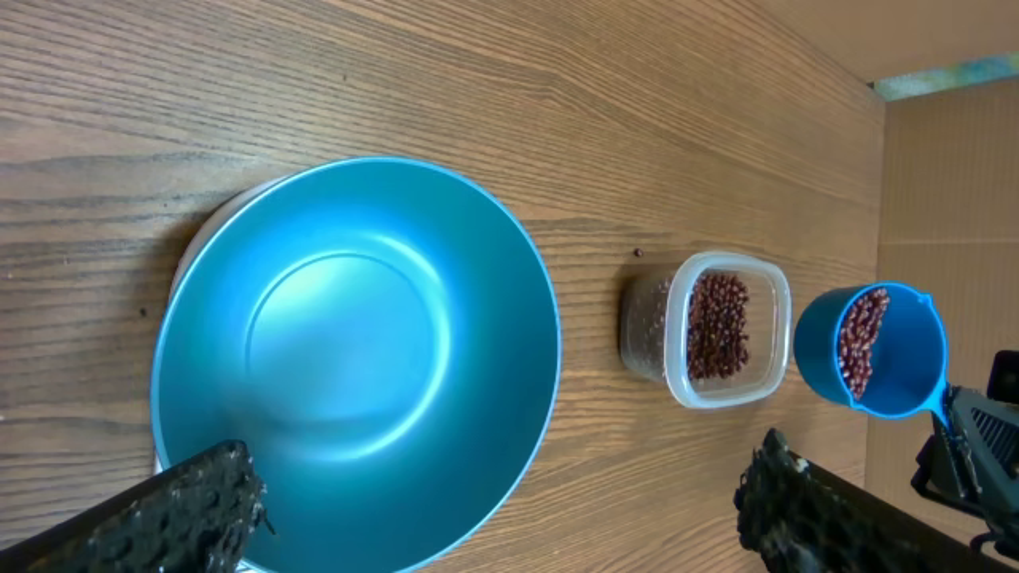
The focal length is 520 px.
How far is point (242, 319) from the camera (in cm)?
22.7
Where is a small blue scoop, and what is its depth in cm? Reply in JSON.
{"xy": [908, 384], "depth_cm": 34.0}
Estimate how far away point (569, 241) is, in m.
0.395
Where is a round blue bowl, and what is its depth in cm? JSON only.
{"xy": [359, 349], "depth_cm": 26.3}
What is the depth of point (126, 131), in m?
0.233
